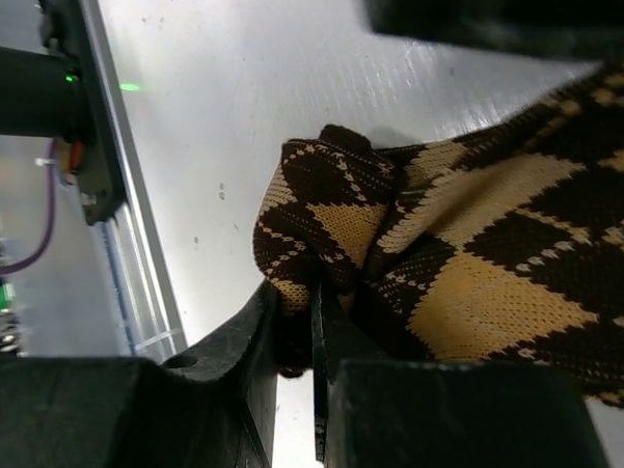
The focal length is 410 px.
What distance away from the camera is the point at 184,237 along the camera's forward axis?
0.818 ft

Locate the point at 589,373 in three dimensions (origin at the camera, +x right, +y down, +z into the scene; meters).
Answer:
(0.065, 0.032, 0.094)

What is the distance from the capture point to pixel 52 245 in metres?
0.452

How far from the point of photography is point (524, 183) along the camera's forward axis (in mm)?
105

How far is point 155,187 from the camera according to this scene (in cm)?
26.9

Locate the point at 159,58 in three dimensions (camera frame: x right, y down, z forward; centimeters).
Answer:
(-9.3, -10.7, 24.7)

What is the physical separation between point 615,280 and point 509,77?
2.30 inches

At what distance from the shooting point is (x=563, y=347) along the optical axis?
9.7 cm

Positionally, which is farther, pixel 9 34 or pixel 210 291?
pixel 9 34

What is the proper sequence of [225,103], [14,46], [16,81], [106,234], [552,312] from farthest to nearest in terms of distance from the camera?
[14,46]
[106,234]
[16,81]
[225,103]
[552,312]

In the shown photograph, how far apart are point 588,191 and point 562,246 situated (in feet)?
0.047

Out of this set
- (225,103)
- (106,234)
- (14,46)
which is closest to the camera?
(225,103)

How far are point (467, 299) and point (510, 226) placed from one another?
0.076 ft

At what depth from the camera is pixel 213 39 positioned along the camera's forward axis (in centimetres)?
20.6

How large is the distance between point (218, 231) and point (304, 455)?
120 millimetres

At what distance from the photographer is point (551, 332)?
3.89 inches

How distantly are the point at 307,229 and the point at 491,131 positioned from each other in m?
0.058

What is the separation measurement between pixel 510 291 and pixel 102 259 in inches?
12.94

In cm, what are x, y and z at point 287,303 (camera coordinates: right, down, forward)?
(-0.8, 2.1, 12.5)

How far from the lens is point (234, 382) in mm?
65

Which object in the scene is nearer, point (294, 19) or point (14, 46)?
point (294, 19)

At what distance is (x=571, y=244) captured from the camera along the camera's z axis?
0.098m

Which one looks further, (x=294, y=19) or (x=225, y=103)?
(x=225, y=103)
